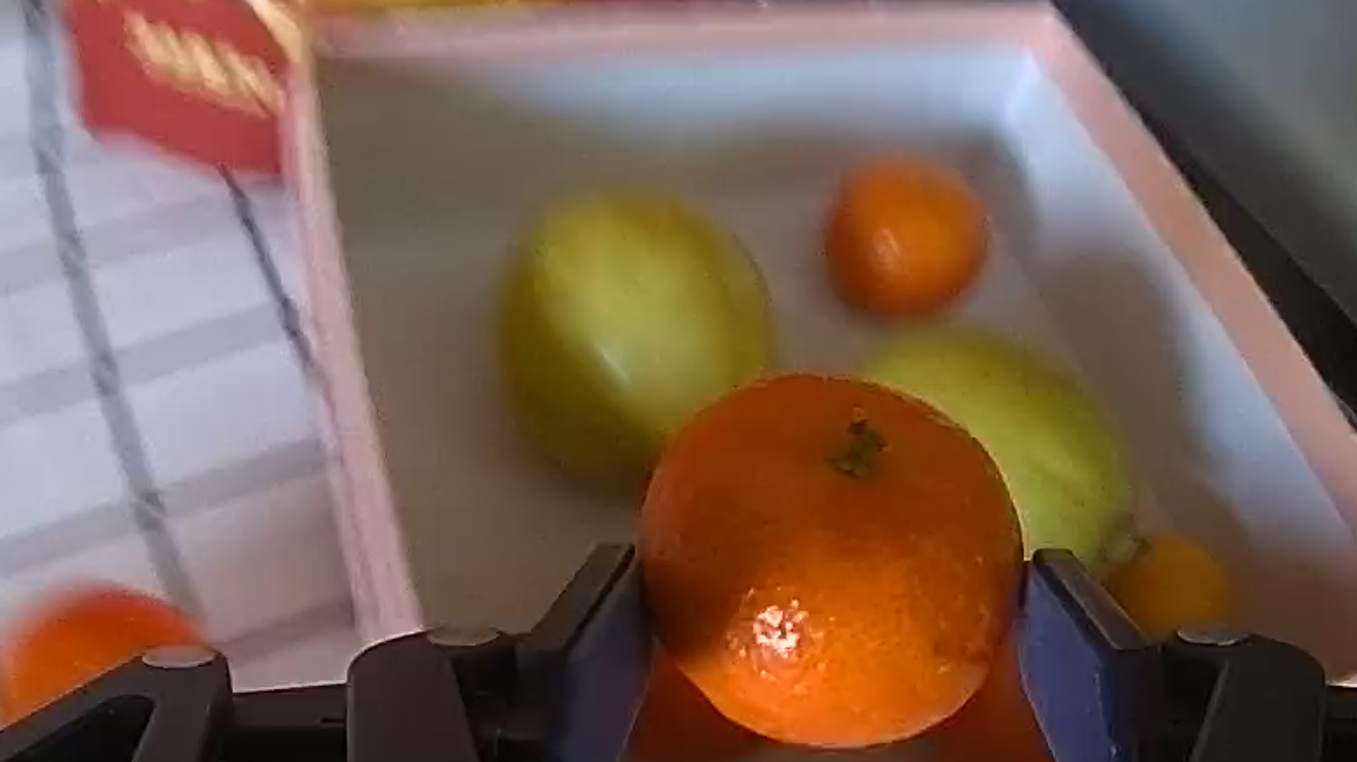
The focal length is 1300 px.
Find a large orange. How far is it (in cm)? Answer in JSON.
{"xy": [826, 540], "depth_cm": 12.7}
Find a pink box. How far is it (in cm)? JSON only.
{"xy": [432, 132], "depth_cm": 28.0}
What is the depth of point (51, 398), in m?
0.258
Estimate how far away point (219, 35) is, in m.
0.280
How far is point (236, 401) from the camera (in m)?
0.273
